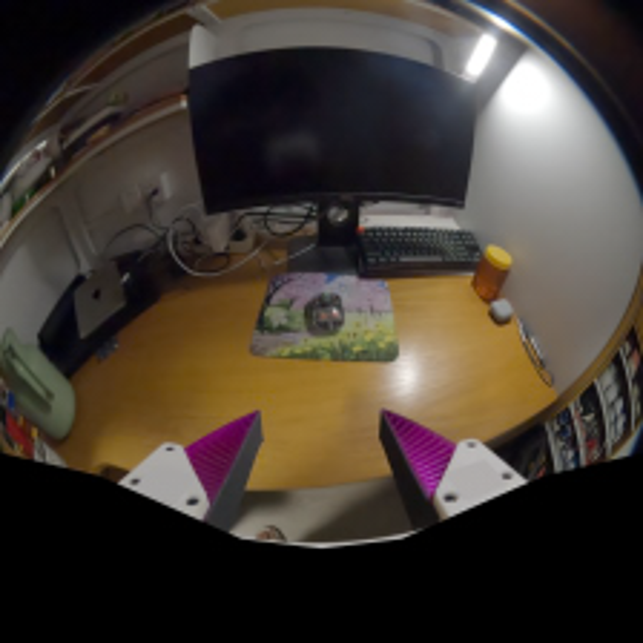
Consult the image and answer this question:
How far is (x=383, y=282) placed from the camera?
555mm

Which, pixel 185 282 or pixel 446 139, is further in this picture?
pixel 185 282

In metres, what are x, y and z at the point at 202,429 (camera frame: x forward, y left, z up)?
(0.337, 0.189, -0.171)

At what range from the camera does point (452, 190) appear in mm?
438

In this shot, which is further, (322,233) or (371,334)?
(322,233)

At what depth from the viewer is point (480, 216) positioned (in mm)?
553

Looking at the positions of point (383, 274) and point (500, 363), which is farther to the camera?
point (383, 274)

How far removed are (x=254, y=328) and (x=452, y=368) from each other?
38.1 cm

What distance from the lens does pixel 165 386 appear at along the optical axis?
382 millimetres

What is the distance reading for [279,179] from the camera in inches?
15.75

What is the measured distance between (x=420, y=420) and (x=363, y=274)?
0.337 m

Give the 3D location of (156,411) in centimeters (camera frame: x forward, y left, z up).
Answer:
(34.7, 29.0, -16.0)

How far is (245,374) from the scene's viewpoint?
16.03 inches

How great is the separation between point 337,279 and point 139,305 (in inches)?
19.12

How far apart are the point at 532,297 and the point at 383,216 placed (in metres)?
0.469

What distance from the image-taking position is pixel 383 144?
0.366 meters

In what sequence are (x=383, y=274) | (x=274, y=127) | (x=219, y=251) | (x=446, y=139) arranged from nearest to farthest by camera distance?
1. (x=274, y=127)
2. (x=446, y=139)
3. (x=383, y=274)
4. (x=219, y=251)

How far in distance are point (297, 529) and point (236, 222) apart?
1.193m

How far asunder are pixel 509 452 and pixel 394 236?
87.3cm

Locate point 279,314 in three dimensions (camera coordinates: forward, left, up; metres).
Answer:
(0.493, 0.083, 0.012)

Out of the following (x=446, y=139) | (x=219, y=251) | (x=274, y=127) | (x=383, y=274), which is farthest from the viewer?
(x=219, y=251)

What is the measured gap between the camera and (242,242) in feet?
2.068

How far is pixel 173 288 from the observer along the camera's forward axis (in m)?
0.558
